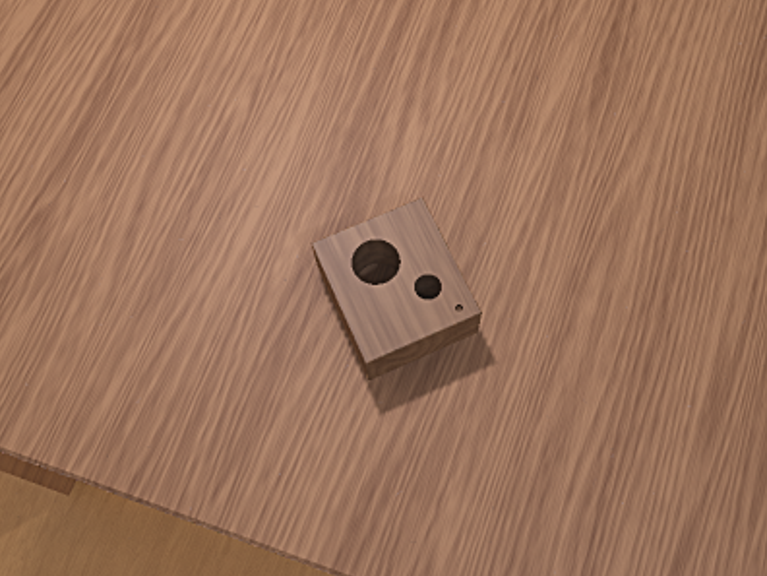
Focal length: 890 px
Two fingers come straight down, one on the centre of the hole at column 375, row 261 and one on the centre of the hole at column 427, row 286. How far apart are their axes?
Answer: ~0.031m
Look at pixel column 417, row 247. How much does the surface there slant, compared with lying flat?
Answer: ~0°
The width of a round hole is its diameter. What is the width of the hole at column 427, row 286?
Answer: ~0.015m
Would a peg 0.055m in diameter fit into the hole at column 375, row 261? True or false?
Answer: false
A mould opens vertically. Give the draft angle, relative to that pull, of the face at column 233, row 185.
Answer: ~90°
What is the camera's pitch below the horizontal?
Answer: ~69°
